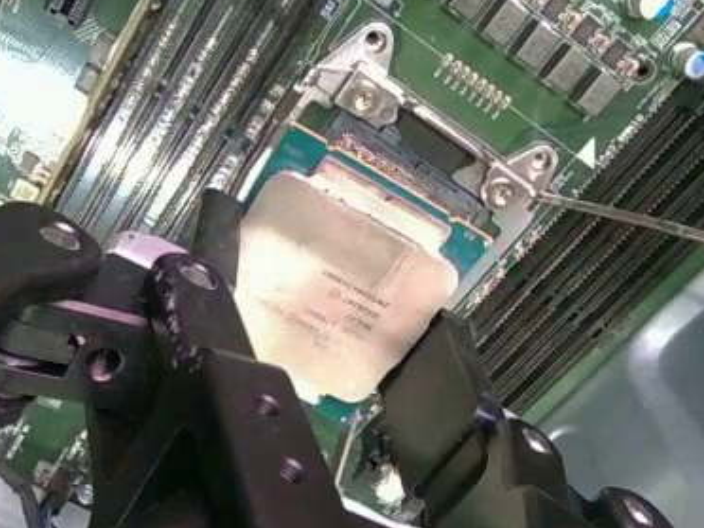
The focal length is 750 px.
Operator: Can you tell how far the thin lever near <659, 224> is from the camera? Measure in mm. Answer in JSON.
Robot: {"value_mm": 219}
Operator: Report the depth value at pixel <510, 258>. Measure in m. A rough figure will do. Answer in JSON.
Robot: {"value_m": 0.23}
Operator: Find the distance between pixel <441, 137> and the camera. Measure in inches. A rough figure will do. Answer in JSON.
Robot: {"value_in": 8}
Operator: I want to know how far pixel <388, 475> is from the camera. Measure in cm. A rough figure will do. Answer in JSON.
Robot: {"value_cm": 24}
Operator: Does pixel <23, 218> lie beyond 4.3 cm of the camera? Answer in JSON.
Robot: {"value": true}
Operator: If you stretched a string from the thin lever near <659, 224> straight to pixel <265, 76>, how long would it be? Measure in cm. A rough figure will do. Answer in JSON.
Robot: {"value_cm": 12}
